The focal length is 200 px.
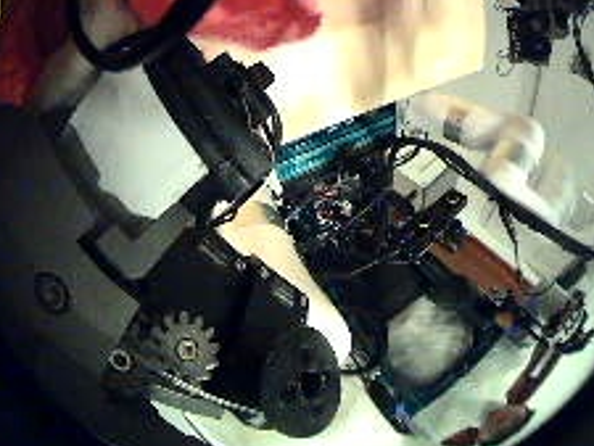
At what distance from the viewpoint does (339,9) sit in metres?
0.16

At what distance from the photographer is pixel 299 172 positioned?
0.41 meters

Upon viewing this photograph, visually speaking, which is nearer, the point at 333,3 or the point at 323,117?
the point at 333,3

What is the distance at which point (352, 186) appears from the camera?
56.9cm

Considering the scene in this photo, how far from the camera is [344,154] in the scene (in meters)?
0.41

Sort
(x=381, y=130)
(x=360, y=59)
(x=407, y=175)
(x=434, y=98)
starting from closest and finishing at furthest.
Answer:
(x=360, y=59) < (x=434, y=98) < (x=381, y=130) < (x=407, y=175)

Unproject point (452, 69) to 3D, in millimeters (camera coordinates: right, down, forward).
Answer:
(404, -343, 308)

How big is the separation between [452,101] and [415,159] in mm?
985

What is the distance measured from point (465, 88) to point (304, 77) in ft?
3.85

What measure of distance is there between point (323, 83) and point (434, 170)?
3.797 ft

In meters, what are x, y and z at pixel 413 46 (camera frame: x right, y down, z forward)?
(0.229, -0.315, 0.236)

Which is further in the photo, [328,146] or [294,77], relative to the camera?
[328,146]

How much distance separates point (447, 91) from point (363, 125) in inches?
40.50

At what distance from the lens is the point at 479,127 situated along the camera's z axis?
0.26 metres

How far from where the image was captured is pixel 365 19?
18.3 centimetres

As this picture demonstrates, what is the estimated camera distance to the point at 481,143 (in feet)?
0.88

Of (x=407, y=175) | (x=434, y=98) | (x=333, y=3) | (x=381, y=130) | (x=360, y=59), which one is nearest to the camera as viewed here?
(x=333, y=3)

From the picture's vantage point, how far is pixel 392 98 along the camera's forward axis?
31.0cm

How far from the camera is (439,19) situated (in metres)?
0.20

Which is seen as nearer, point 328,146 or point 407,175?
point 328,146

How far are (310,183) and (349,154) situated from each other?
0.364ft

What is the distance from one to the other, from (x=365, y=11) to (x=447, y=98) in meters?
0.27

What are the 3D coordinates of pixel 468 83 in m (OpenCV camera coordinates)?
(0.976, -0.669, 0.674)
